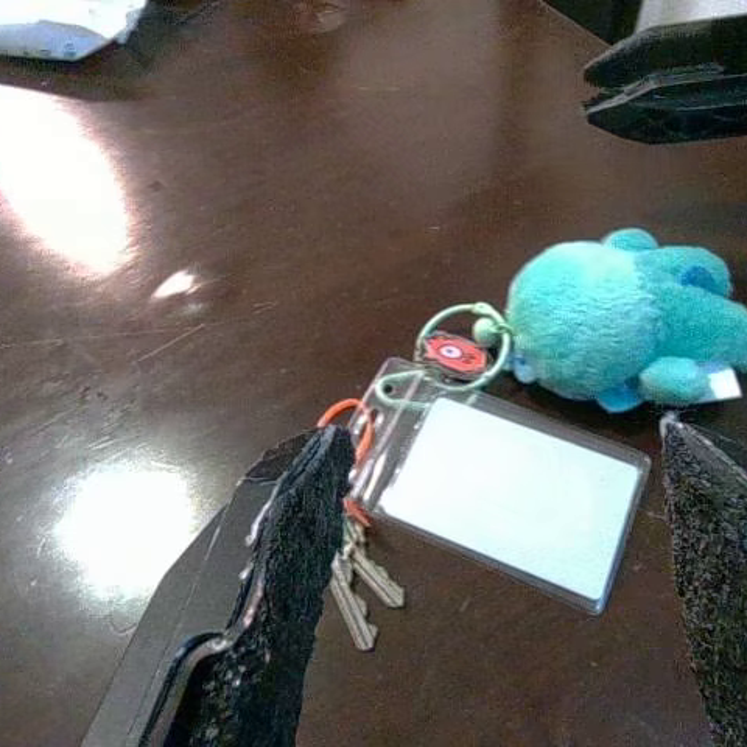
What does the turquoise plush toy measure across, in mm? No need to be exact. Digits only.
87
